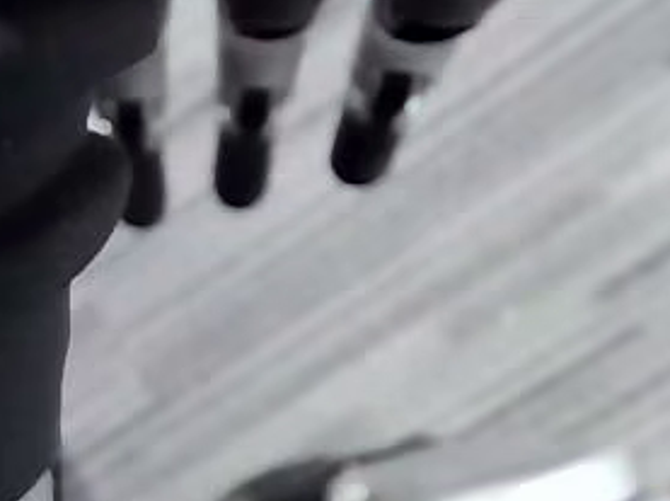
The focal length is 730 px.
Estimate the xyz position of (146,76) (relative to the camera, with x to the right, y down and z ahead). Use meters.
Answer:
(-0.037, -0.034, 0.141)

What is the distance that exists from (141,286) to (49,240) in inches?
23.21

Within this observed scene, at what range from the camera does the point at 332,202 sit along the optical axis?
633 mm

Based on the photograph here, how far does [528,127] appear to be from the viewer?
626mm

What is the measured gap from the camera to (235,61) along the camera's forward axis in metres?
0.15

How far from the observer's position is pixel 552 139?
2.040 feet

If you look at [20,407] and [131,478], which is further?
[131,478]

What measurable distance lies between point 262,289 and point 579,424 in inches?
10.22

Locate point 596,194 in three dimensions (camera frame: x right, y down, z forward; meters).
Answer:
(0.193, -0.041, 0.609)

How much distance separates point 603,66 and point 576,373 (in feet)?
0.79

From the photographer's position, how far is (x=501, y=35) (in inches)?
25.40

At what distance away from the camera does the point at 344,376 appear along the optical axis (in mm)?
601

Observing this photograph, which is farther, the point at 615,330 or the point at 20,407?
the point at 615,330

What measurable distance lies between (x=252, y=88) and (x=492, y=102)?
503 mm

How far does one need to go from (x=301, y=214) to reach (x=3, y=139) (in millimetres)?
577

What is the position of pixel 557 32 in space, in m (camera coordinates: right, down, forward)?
(0.172, -0.173, 0.639)

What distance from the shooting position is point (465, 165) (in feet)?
2.05

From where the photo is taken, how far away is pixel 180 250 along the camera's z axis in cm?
64.0

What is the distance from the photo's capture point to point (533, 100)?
0.63 m

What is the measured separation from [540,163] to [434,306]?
0.14 meters
